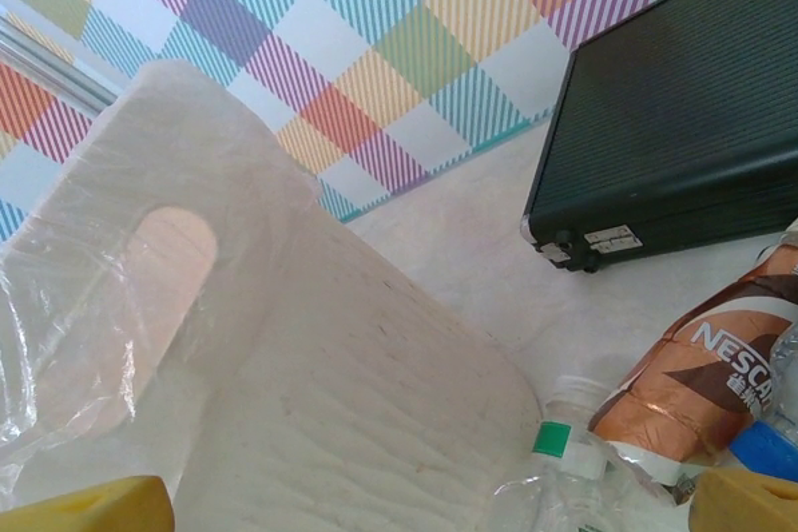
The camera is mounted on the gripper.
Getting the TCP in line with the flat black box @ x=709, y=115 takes 163 mm right and 37 mm up.
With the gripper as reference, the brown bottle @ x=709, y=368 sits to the right.
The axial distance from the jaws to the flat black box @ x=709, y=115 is 249 mm.
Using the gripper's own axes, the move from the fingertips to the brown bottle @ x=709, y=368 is 127 mm right, 57 mm down and 131 mm forward.
